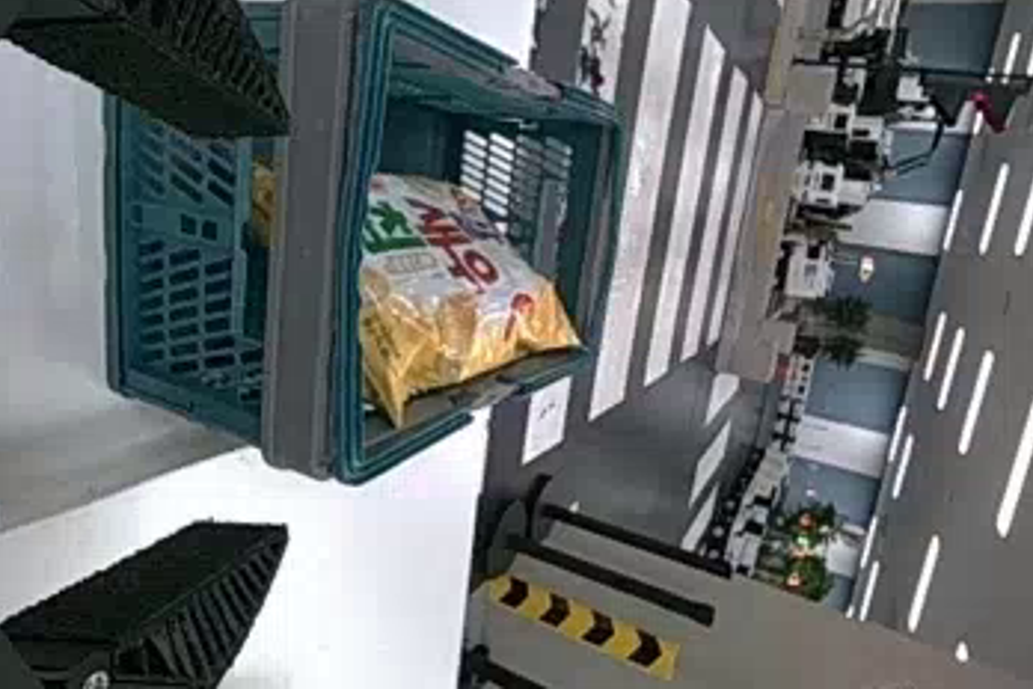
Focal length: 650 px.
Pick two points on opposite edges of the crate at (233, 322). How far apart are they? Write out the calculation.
Real span ≈ 34.6 cm
Edge pixels: (111, 236), (615, 236)
Apparent span = 615 - 111 = 504 px
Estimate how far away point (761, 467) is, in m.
11.783
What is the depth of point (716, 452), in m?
7.898
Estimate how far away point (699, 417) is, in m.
6.240
